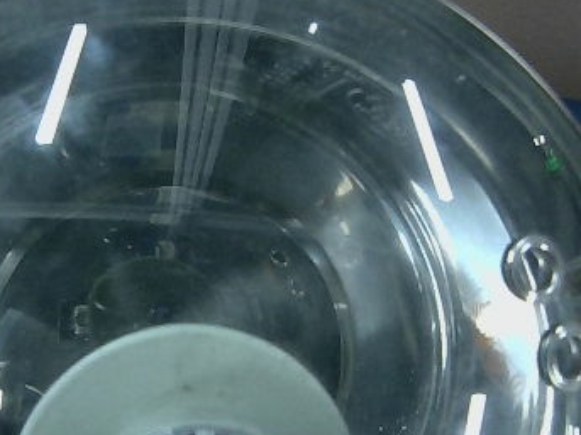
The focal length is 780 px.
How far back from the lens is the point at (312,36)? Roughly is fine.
201 mm
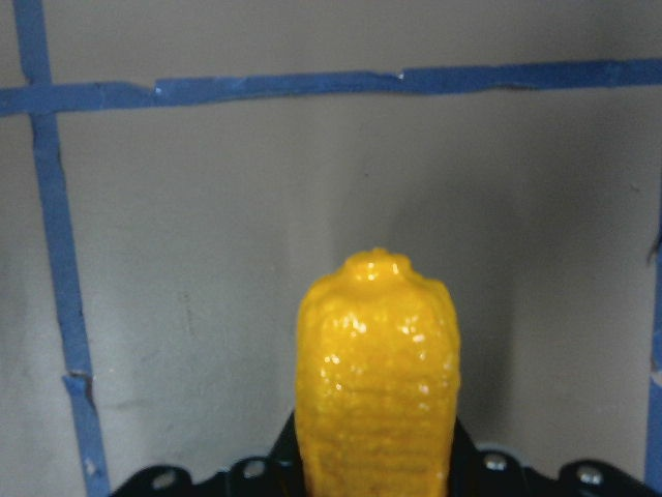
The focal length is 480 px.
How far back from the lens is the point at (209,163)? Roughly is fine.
177 mm
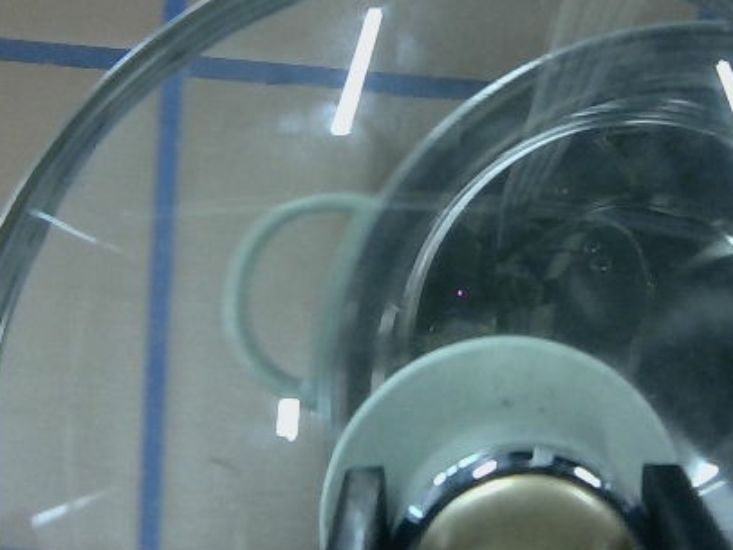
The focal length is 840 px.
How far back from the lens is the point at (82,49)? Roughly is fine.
389 mm
